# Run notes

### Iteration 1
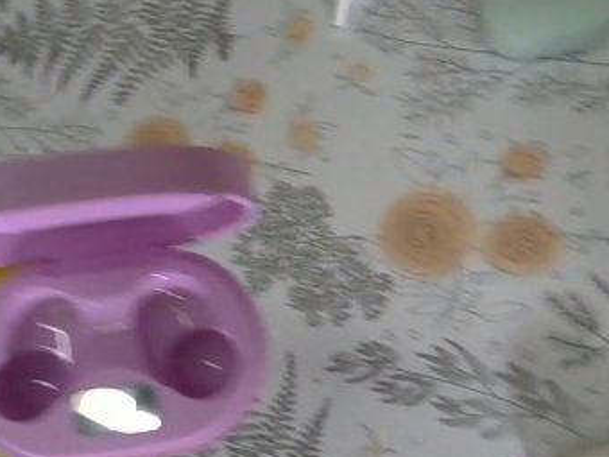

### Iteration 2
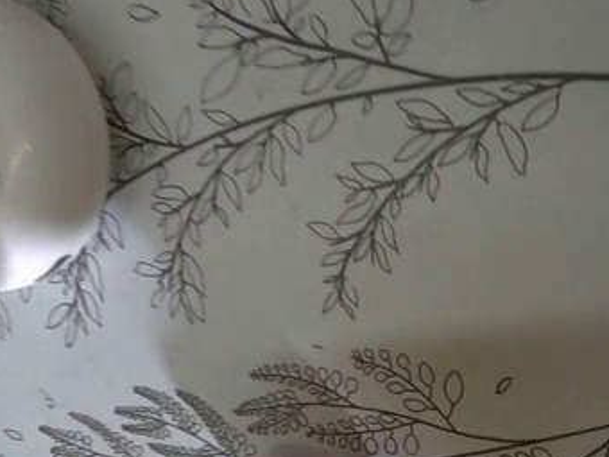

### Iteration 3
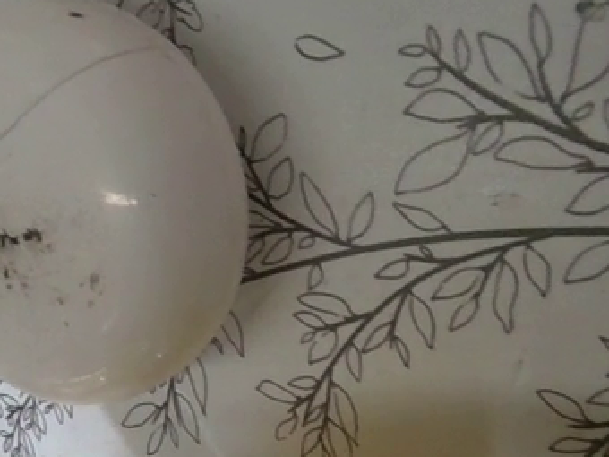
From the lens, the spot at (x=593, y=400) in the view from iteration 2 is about 9.2 cm away.

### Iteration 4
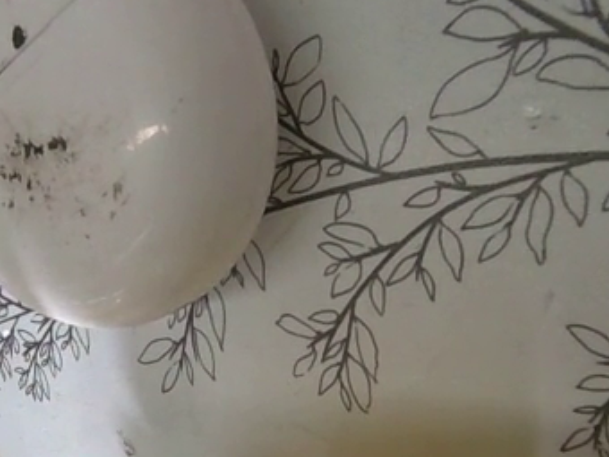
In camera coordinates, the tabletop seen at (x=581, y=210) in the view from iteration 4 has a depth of 7.0 cm.

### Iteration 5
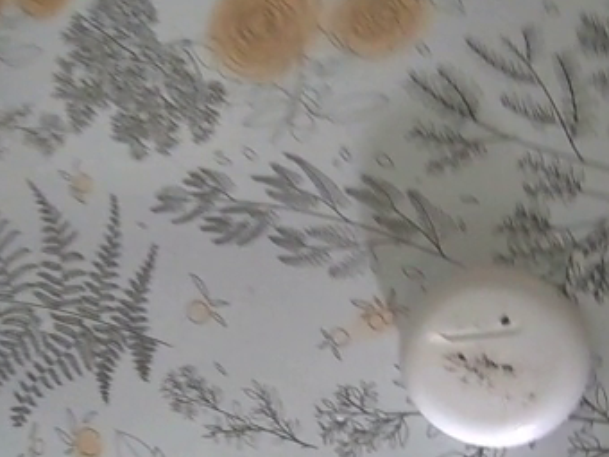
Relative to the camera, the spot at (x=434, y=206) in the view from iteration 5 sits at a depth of 22.1 cm.
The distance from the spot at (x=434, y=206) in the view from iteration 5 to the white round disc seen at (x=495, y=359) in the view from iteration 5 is 5.4 cm.
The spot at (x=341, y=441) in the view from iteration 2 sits 10.9 cm from the camera.
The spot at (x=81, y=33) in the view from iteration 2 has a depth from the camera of 11.7 cm.
